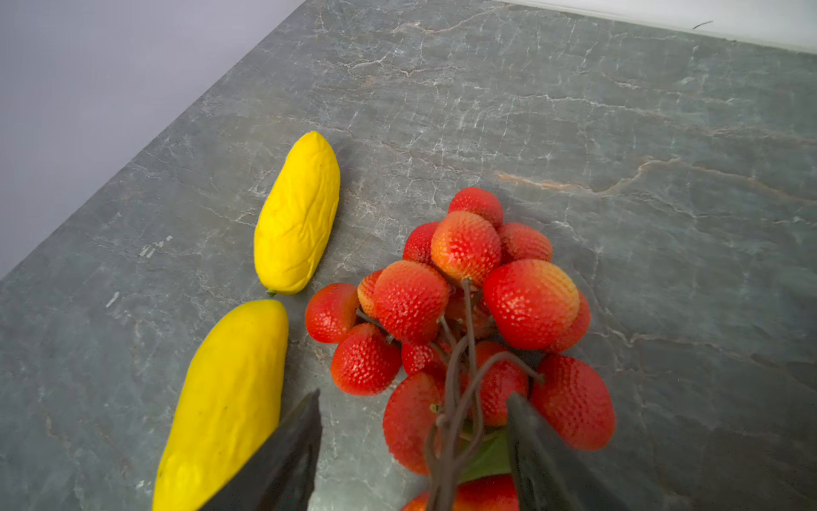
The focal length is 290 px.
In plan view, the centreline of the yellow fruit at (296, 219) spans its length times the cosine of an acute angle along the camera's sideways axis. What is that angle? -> 76°.
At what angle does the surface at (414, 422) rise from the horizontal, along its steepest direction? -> 9°.
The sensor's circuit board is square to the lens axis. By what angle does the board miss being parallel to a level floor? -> 28°.
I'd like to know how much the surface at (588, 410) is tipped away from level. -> 19°.
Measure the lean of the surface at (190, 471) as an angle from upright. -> 68°.
